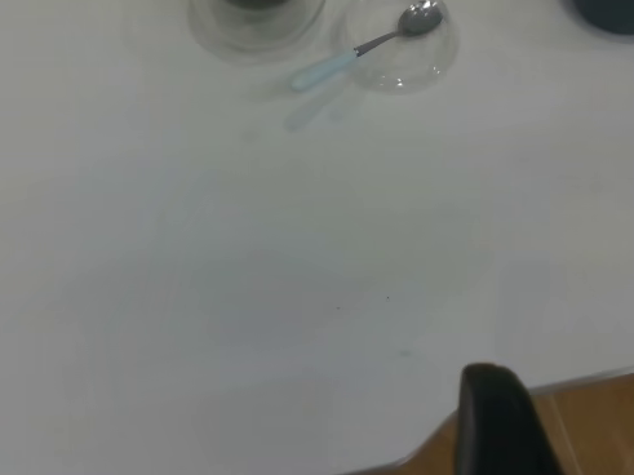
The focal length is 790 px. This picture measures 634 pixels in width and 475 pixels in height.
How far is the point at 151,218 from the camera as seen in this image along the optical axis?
1.703 ft

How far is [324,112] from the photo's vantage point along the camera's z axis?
553mm

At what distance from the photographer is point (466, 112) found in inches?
21.76

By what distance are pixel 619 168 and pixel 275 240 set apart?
23.5cm

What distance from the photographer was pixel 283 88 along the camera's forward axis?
1.843ft

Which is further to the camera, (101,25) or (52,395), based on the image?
(101,25)

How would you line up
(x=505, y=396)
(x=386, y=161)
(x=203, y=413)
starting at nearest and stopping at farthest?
(x=505, y=396) → (x=203, y=413) → (x=386, y=161)

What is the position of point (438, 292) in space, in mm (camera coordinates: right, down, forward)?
(77, 35, 499)

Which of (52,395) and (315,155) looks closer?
(52,395)

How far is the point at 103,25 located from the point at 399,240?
0.894 feet

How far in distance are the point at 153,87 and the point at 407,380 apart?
27.1 centimetres

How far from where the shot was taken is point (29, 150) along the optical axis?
1.771ft

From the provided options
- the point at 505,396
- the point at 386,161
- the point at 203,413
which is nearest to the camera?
the point at 505,396

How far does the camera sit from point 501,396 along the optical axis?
112mm

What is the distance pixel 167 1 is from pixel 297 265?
23.5cm

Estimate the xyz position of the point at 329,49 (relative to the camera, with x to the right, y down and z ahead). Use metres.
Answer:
(0.009, -0.137, 0.575)

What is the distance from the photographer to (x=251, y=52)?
0.575m

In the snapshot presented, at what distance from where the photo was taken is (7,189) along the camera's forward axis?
52.7cm

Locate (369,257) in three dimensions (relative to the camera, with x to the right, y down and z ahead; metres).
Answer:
(0.034, 0.013, 0.509)

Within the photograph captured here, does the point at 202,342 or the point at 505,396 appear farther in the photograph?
the point at 202,342

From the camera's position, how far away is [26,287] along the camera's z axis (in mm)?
498

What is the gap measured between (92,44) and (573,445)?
100.5 centimetres

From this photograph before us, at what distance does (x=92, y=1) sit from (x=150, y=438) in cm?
32.9
